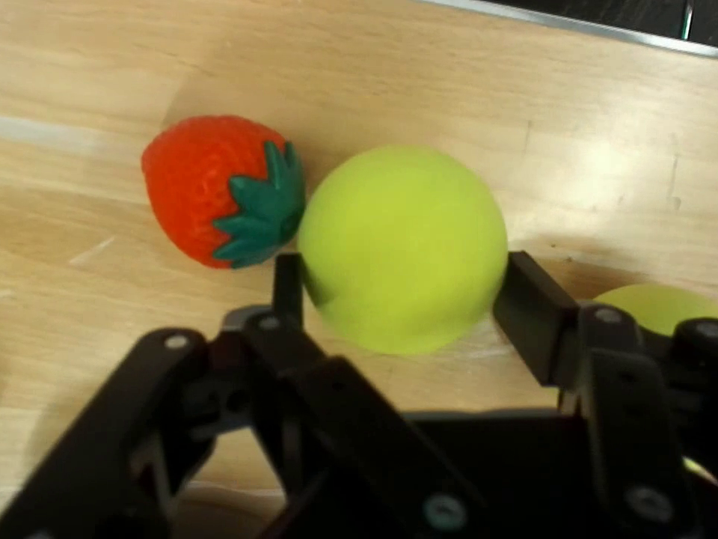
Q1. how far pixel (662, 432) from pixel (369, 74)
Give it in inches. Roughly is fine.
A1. About 5 in.

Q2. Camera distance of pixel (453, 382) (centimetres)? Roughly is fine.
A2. Around 21 cm.

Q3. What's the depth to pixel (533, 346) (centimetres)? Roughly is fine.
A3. It's roughly 15 cm from the lens.

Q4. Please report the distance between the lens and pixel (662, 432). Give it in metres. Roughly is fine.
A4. I'd say 0.08 m.

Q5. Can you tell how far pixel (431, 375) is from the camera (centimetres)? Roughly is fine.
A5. It's 21 cm away.

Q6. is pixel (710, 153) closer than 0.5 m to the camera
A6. yep

